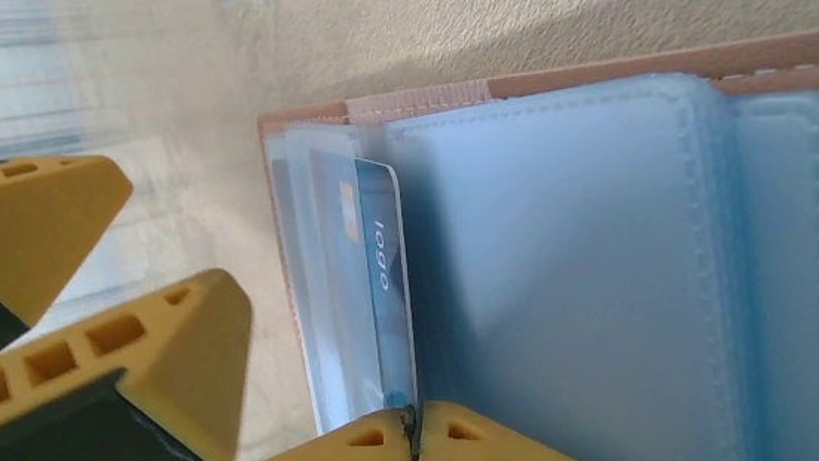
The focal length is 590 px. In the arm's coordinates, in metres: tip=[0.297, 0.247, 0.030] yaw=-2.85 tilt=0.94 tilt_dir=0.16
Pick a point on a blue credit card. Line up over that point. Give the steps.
Blue credit card: at (379, 271)
Where the gripper would land: (471, 407)
Offset right in the picture: about -0.015 m
Offset up in the picture: about 0.022 m
Picture right, in the arm's axes = (cos(yaw), sin(yaw)) = (cos(-2.85), sin(-2.85)) = (-0.958, -0.287)
Picture up, in the arm's axes = (-sin(yaw), cos(yaw)) = (0.287, -0.958)
Move = offset right * picture right + offset up * picture up = -0.015 * (-0.958, -0.287) + 0.022 * (0.287, -0.958) = (0.021, -0.017) m
Goal = tip + move = (0.297, 0.247) + (0.021, -0.017) = (0.318, 0.230) m
Length of the move = sqrt(0.021^2 + (-0.017)^2) = 0.027 m
Already lined up (within 0.02 m)? 0.027 >= 0.02, so no
